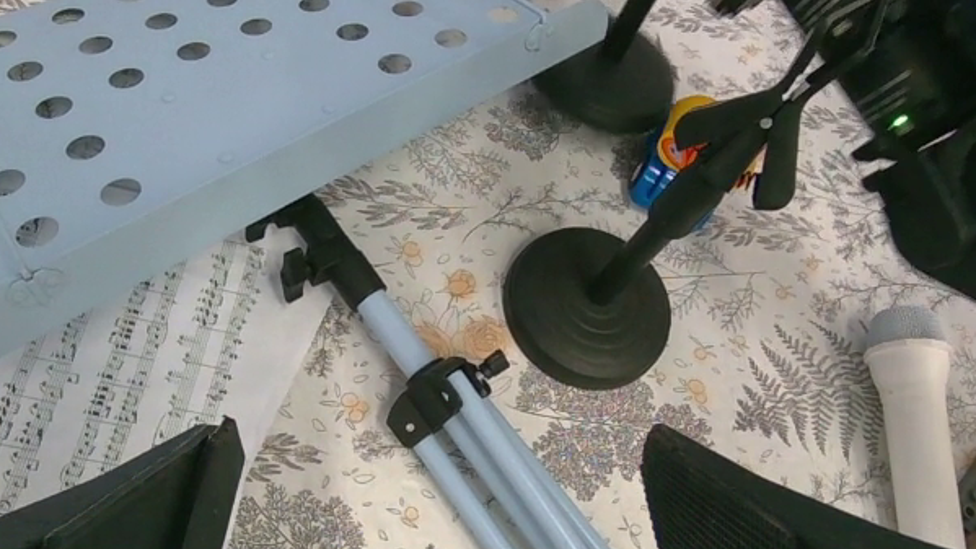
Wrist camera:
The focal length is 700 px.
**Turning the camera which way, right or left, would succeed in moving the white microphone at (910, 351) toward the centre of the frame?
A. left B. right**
B.

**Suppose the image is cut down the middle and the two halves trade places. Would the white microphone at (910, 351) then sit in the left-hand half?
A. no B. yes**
B.

